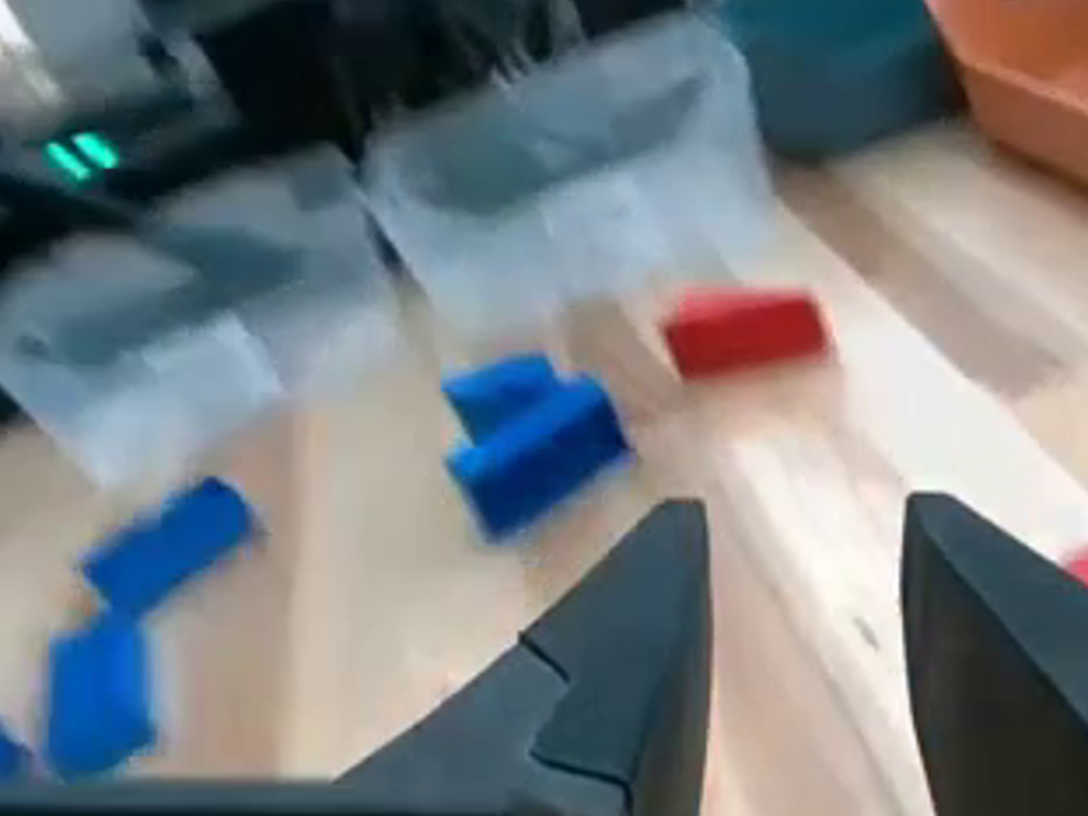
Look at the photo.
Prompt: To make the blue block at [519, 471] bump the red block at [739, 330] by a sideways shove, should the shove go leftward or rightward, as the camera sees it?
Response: Rightward.

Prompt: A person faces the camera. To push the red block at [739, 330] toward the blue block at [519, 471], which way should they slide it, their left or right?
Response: Right.

